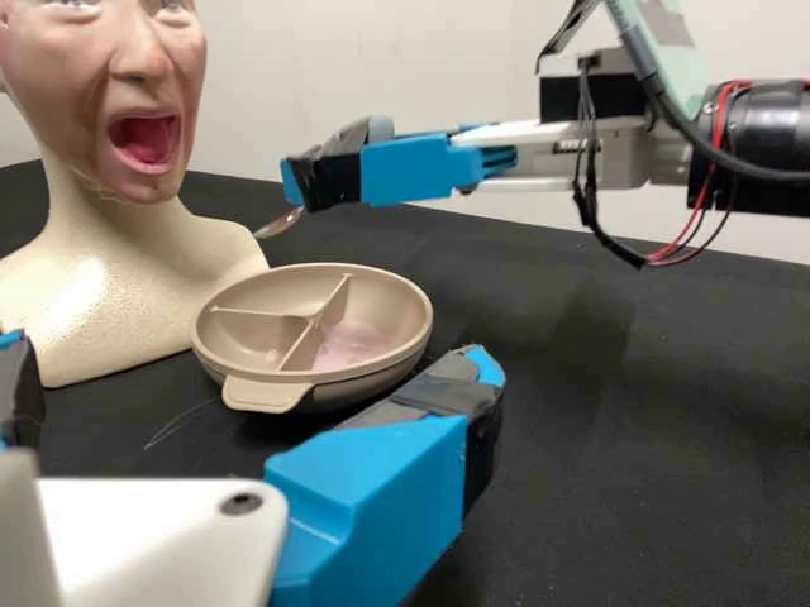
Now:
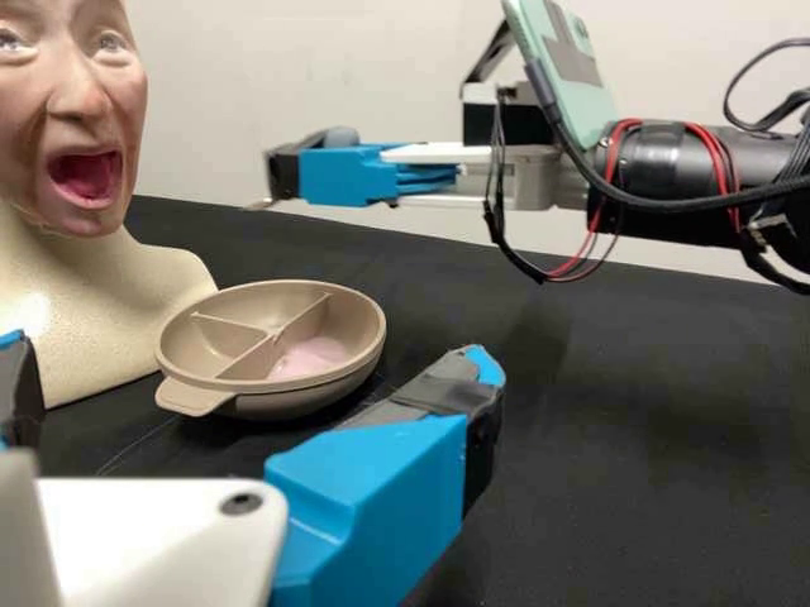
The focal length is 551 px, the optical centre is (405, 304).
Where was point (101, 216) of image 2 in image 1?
[159, 182]
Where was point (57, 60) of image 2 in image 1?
[120, 18]
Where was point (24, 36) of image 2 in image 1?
out of view
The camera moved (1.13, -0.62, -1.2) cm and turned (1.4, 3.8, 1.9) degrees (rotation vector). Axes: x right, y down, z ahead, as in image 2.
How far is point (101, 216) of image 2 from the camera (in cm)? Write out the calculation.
Same point in image 1: (159, 182)
Lens distortion: small
With the camera's turn undone = (159, 182) rotated by (-1.4, -3.8, -1.9) degrees = (111, 201)
Disparity in y = 201 - 216 = -15 px
Pixels from centre = 201 - 304 = -103 px
Depth = (focal length × move down - pixels from centre × move ahead) / disparity = (551 × (-0.62) - (-103) × (-1.2)) / (-15) = (-341.62 - 123.6) / (-15) = -465.22 / (-15) = 31.0 cm
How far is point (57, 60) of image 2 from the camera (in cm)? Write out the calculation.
Same point in image 1: (120, 18)
Lens distortion: small
With the camera's turn undone = (120, 18) rotated by (-1.4, -3.8, -1.9) degrees = (66, 35)
Disparity in y = 35 - 60 = -25 px
Pixels from centre = 35 - 304 = -269 px
Depth = (focal length × move down - pixels from centre × move ahead) / disparity = (551 × (-0.62) - (-269) × (-1.2)) / (-25) = (-341.62 - 322.8) / (-25) = -664.42 / (-25) = 26.6 cm
